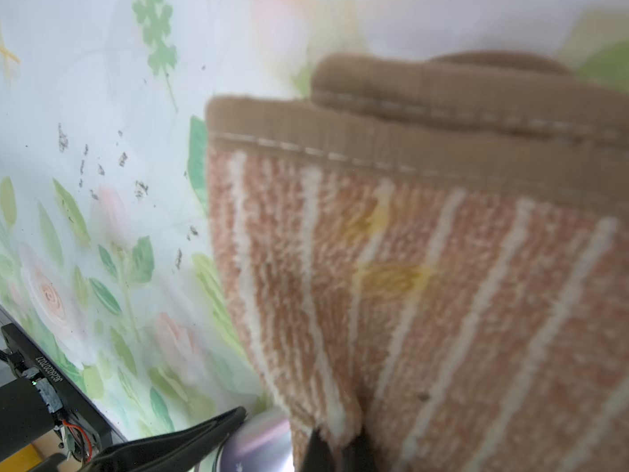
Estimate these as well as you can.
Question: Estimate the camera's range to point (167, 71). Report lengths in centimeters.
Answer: 12.2 centimeters

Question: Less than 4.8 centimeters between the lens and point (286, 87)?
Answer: no

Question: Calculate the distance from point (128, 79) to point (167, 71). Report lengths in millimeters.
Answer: 26 millimeters

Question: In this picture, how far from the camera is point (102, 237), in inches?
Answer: 7.5 inches

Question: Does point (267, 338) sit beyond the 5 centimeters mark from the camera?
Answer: yes

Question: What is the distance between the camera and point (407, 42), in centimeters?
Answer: 7.5 centimeters

